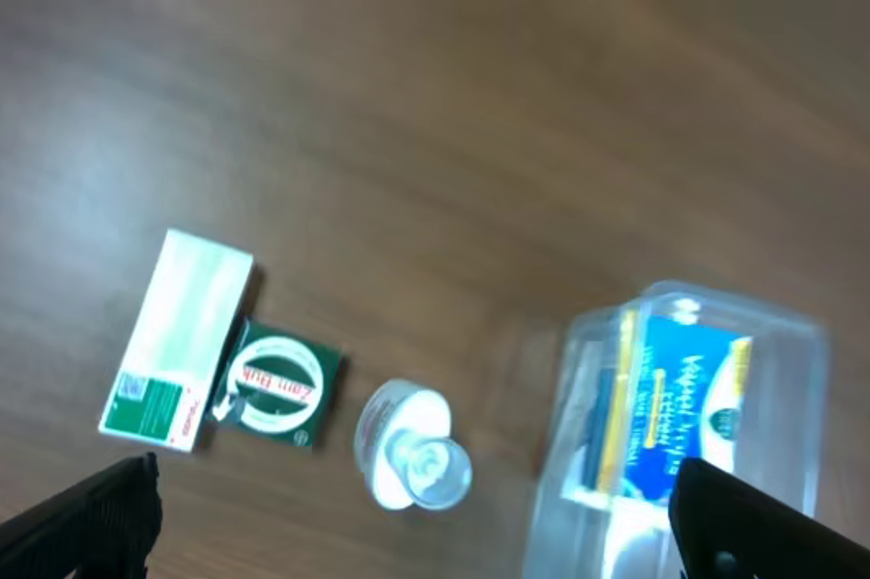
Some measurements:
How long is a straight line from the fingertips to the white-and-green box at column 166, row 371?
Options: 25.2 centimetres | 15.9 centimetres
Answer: 25.2 centimetres
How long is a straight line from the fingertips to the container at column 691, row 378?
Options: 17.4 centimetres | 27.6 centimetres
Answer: 27.6 centimetres
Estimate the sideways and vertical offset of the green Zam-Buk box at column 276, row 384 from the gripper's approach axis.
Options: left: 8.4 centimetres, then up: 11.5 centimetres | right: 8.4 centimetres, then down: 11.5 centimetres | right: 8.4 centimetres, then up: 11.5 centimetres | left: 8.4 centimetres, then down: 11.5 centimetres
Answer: left: 8.4 centimetres, then down: 11.5 centimetres
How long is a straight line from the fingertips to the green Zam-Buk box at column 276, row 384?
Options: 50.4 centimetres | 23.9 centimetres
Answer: 23.9 centimetres
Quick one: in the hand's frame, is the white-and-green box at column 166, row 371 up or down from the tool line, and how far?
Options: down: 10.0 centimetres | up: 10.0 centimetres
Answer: down: 10.0 centimetres
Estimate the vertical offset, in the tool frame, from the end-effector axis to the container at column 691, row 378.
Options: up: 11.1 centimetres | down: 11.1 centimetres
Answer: down: 11.1 centimetres
